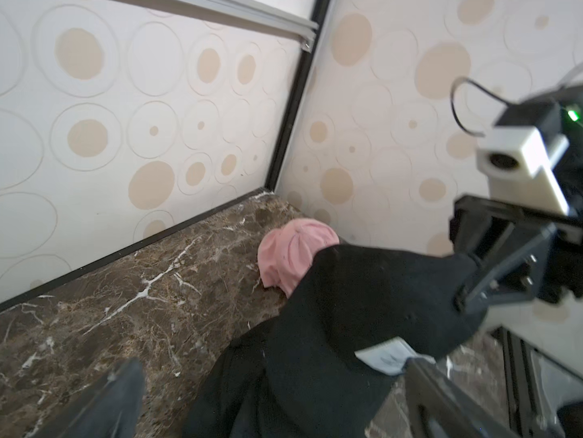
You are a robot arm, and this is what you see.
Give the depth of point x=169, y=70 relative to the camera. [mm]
453 mm.
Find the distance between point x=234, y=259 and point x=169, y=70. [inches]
14.3 in.
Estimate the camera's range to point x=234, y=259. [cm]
59.3 cm.
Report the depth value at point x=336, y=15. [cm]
68.2 cm.
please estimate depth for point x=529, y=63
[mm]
543 mm.
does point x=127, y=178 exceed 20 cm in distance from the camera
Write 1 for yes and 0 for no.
1
